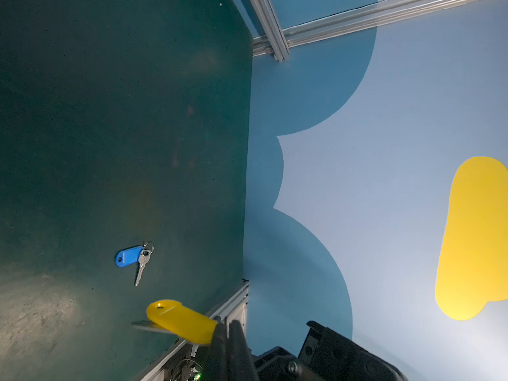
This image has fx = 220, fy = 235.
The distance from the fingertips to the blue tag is 26.5 centimeters.
